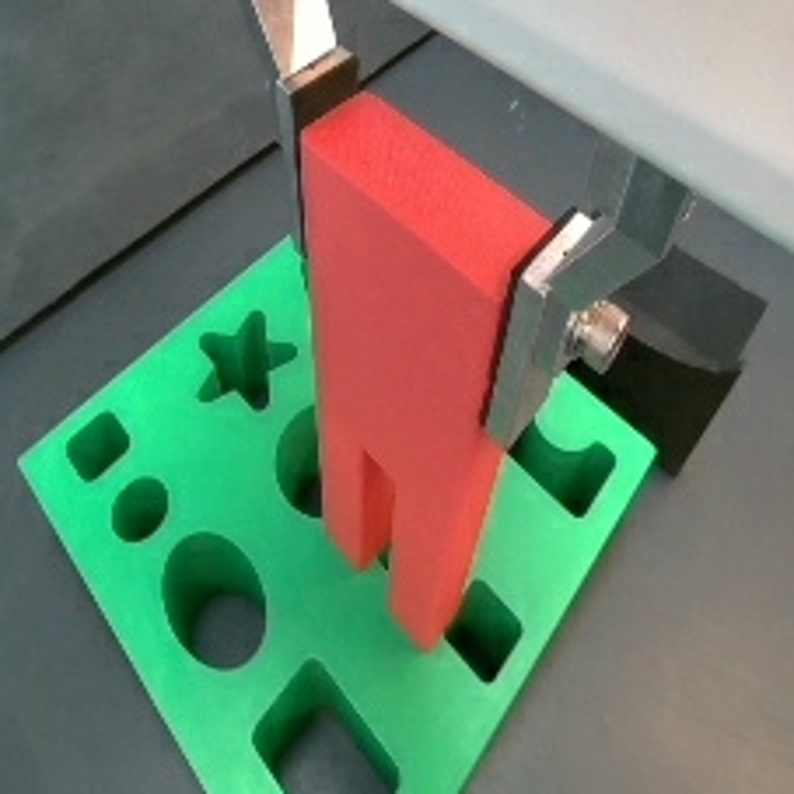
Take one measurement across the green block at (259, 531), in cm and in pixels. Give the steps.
Physical span ≈ 23.9 cm
Opposite edges: (67, 418), (519, 684)
Span in pixels = √((519 − 67)² + (684 − 418)²) = 524 px
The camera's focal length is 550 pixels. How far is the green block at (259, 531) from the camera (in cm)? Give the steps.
Distance = focal length × physical span ÷ span in pixels = 550 × 23.9 ÷ 524 = 25.1 cm
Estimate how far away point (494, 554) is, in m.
0.247
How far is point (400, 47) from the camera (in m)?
0.545
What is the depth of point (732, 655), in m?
0.275
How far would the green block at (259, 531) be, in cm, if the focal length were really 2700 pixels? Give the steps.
Distance = focal length × physical span ÷ span in pixels = 2700 × 23.9 ÷ 524 = 123.1 cm
